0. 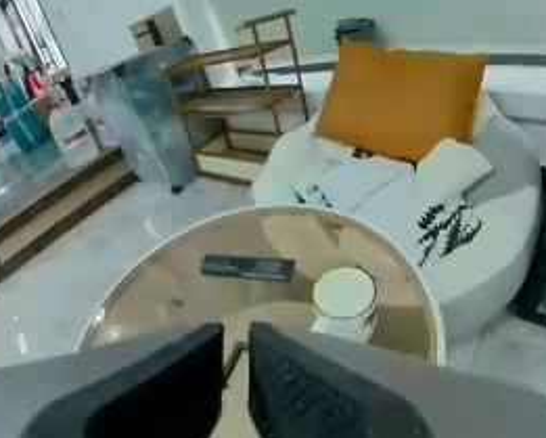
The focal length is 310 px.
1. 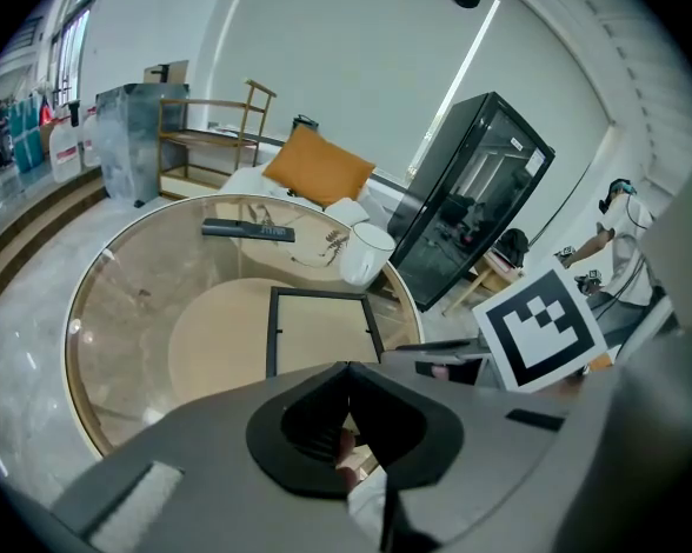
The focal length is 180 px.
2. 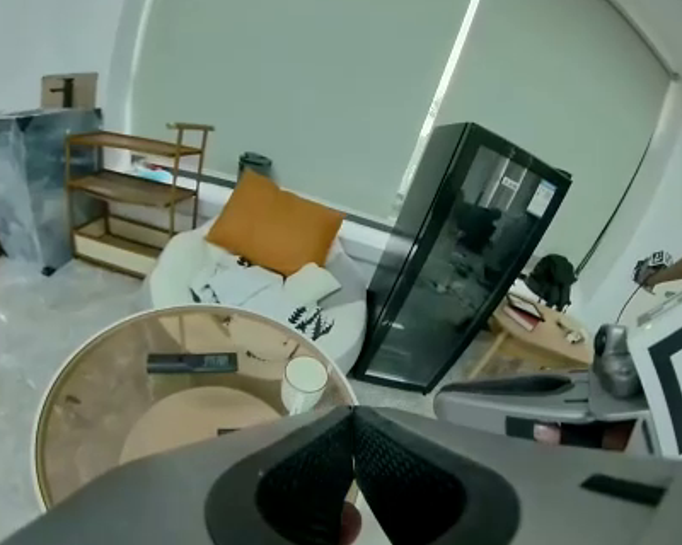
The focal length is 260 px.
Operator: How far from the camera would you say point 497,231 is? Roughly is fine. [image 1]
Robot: approximately 0.6 m
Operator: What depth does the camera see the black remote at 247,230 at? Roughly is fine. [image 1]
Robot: approximately 0.3 m
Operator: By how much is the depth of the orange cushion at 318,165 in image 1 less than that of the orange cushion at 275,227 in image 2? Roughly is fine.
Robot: 0.2 m
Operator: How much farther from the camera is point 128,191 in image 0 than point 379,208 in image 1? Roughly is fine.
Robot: 0.9 m
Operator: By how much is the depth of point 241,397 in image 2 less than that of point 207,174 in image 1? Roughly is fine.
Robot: 0.4 m
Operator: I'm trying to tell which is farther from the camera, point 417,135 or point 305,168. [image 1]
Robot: point 417,135
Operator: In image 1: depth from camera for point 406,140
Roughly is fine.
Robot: approximately 1.1 m
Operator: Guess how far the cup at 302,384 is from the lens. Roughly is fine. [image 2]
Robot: approximately 0.4 m
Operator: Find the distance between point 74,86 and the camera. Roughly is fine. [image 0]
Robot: approximately 2.1 m
